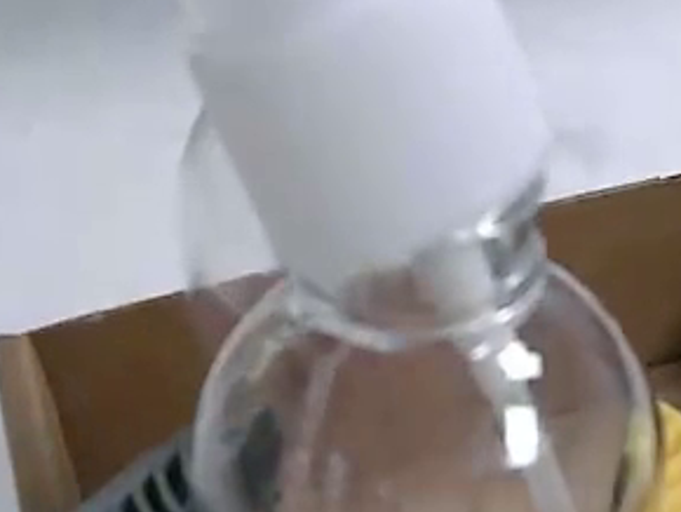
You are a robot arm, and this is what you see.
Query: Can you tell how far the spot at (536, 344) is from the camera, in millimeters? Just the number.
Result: 89
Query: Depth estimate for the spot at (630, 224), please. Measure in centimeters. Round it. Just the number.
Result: 20
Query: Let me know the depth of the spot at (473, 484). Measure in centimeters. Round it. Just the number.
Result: 9
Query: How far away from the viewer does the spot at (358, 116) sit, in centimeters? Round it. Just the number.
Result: 8
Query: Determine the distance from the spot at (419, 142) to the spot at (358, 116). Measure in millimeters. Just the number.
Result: 5
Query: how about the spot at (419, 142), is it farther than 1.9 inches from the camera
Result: Yes
